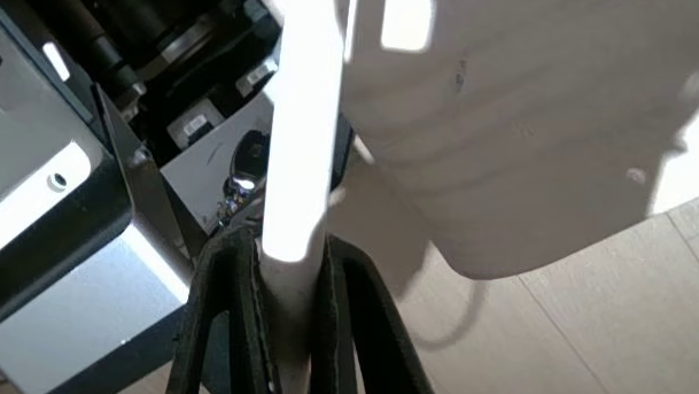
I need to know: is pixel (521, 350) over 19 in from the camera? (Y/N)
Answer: Y
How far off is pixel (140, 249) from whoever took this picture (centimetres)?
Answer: around 37.8 cm
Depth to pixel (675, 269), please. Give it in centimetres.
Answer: around 109.9 cm
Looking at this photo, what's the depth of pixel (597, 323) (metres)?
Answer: around 1.150 m
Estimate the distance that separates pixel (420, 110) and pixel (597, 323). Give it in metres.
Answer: around 0.991 m
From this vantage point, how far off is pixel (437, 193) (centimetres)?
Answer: around 25.6 cm
